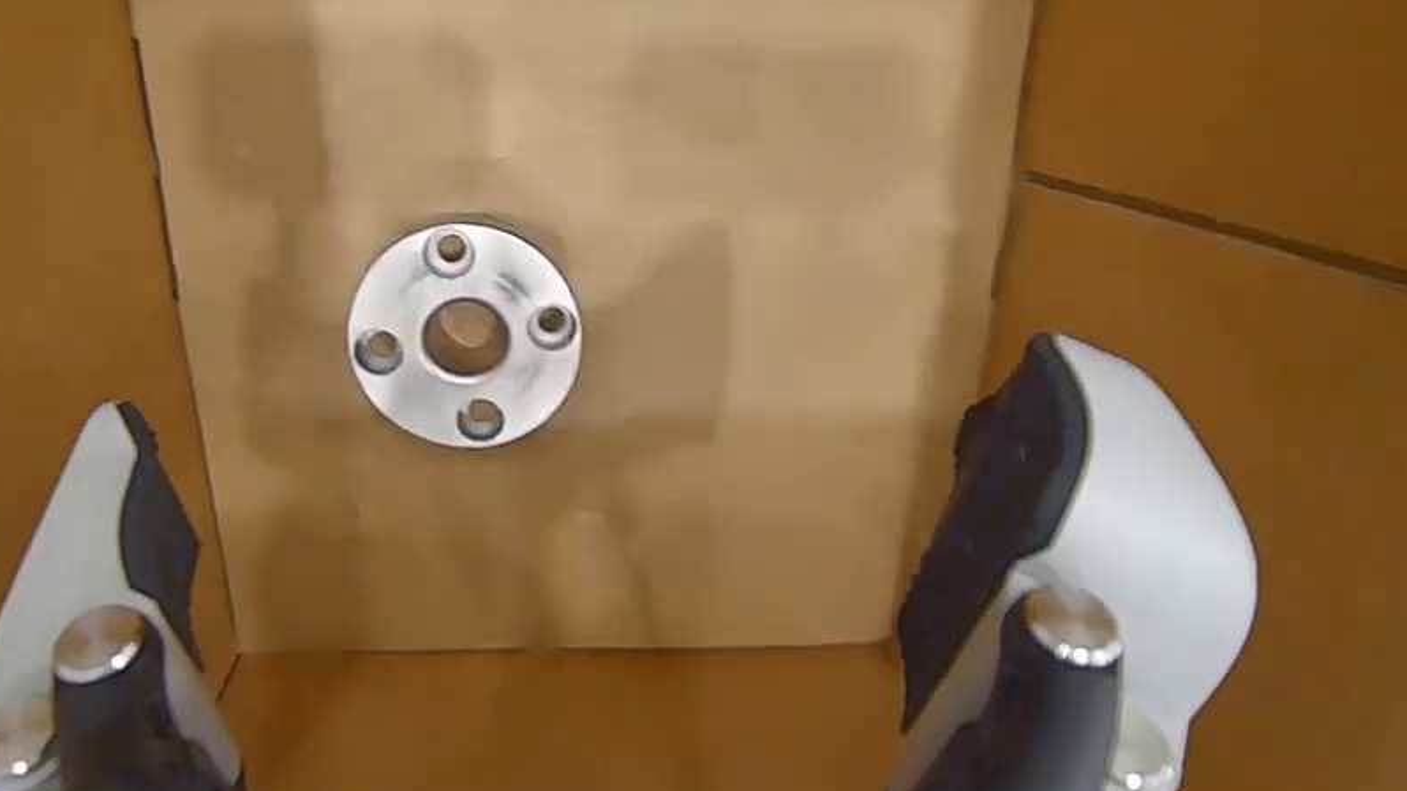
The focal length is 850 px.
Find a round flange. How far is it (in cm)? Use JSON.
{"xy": [466, 339], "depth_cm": 20.8}
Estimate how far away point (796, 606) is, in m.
0.258
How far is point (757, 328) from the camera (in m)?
0.225
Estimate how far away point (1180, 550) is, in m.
0.079
